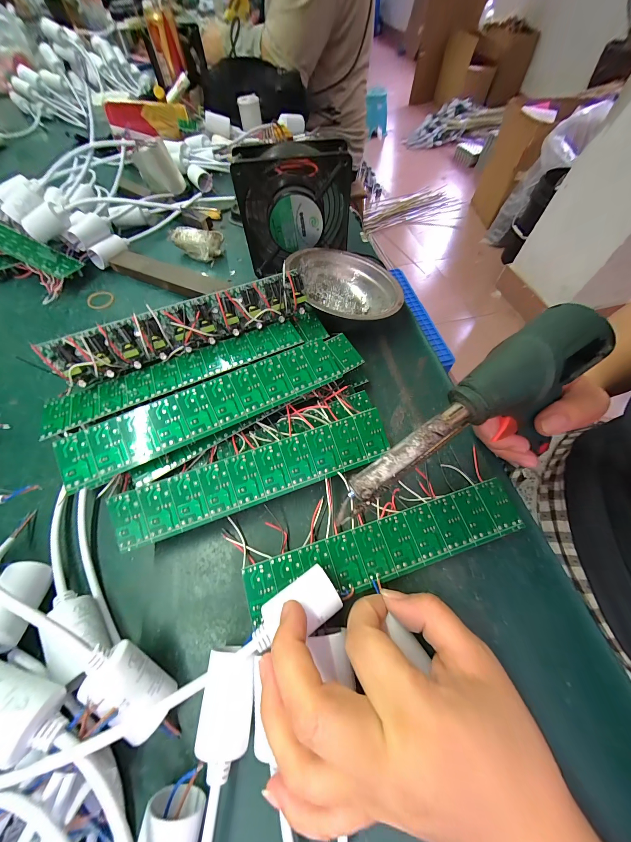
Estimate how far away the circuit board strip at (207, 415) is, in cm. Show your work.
Opposite edges: (60, 470), (350, 344)
Real span ~ 24.8 cm
Apparent span = sqrt((350 - 60)**2 + (470 - 344)**2) = 316 px
Focal length ~ 280 px
Depth = focal length * real span / apparent span = 280 * 24.8 / 316 = 22.0 cm
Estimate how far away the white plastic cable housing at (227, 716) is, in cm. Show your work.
Opposite edges: (233, 647), (211, 786)
Real span ~ 8.1 cm
Apparent span = sqrt((233 - 211)**2 + (786 - 647)**2) = 141 px
Depth = focal length * real span / apparent span = 280 * 8.1 / 141 = 16.1 cm
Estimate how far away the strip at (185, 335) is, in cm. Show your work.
Opposite edges: (49, 369), (301, 288)
Real span ~ 21.4 cm
Apparent span = sqrt((301 - 49)**2 + (369 - 288)**2) = 265 px
Depth = focal length * real span / apparent span = 280 * 21.4 / 265 = 22.6 cm
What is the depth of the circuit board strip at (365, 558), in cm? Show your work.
Opposite edges: (247, 601), (512, 503)
Real span ~ 20.9 cm
Apparent span = sqrt((512 - 247)**2 + (601 - 503)**2) = 283 px
Depth = focal length * real span / apparent span = 280 * 20.9 / 283 = 20.7 cm
